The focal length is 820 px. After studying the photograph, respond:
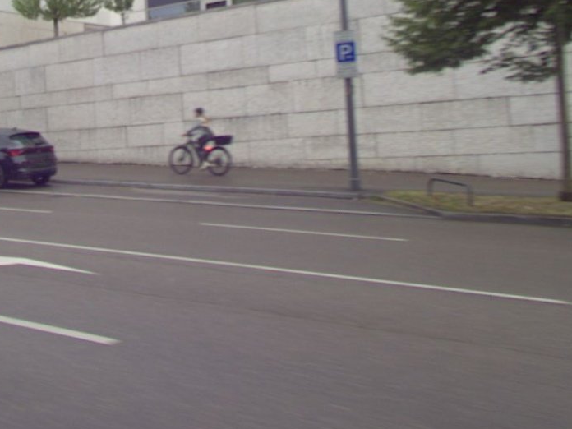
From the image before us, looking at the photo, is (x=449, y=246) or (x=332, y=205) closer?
(x=449, y=246)

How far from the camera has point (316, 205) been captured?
54.4 feet

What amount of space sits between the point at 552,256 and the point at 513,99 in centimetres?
1158

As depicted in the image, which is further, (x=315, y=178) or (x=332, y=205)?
(x=315, y=178)

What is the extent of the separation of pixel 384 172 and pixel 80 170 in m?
9.58

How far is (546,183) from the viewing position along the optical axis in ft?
68.4

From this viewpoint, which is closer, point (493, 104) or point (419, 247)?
point (419, 247)

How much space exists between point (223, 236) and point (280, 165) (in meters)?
12.6

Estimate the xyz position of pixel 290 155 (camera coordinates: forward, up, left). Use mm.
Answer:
(23665, 1606, -82)

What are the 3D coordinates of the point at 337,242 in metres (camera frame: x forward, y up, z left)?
(10.96, -0.32, -0.60)

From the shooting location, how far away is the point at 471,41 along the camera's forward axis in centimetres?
1425

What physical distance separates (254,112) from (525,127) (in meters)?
7.10

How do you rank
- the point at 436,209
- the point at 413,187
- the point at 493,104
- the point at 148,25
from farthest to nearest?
the point at 148,25, the point at 493,104, the point at 413,187, the point at 436,209

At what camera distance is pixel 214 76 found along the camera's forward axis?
24518 millimetres

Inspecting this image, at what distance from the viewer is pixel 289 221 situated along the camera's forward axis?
13.8m

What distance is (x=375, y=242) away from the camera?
11.0 meters

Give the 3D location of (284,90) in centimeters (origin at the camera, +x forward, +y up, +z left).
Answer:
(2354, 337, 4)

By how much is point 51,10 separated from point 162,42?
11.1m

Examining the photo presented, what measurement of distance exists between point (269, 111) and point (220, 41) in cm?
264

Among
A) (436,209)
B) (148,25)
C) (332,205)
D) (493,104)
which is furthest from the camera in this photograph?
(148,25)

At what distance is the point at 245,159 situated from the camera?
24.4 m

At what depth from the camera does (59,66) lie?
2725cm

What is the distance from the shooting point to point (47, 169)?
1940 cm
